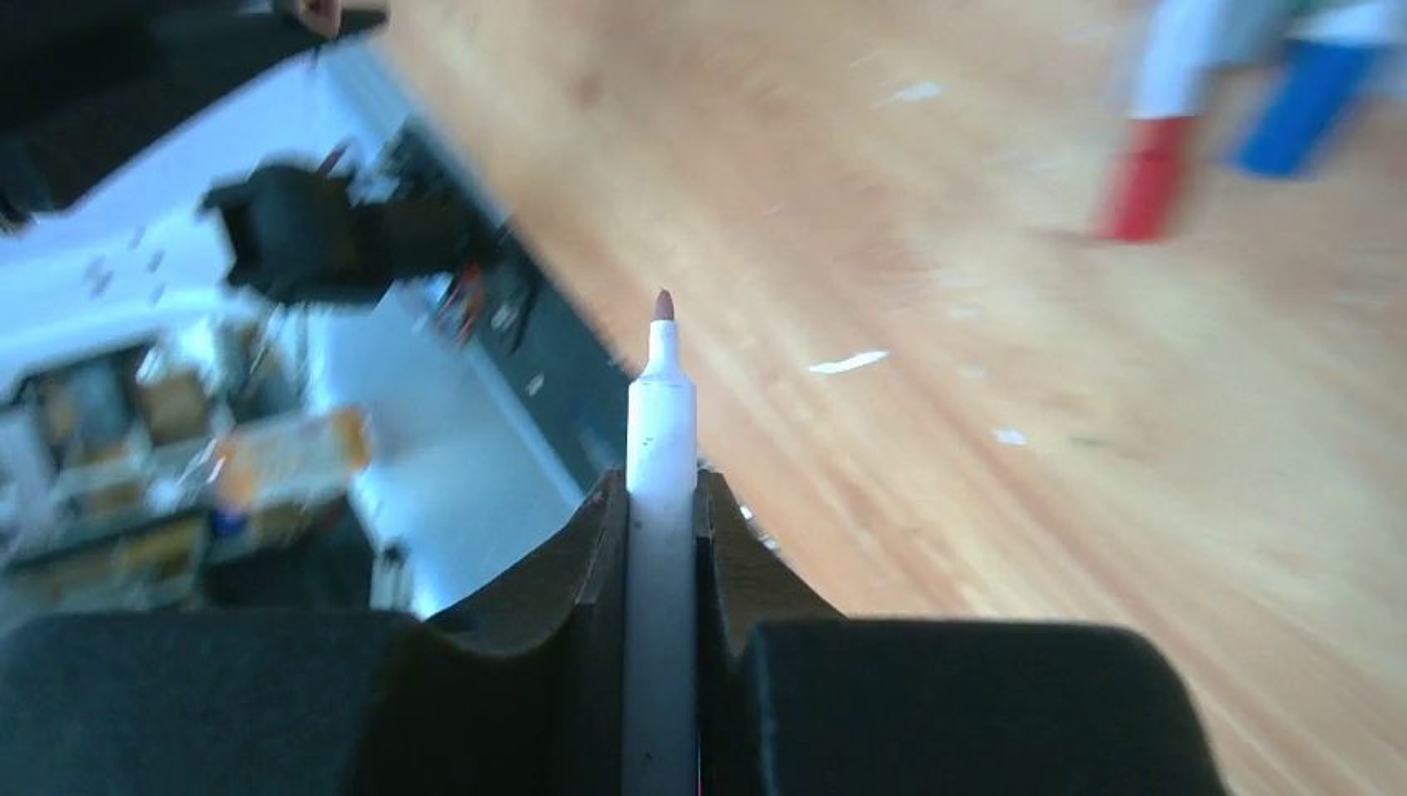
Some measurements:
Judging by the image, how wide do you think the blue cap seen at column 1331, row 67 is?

15 millimetres.

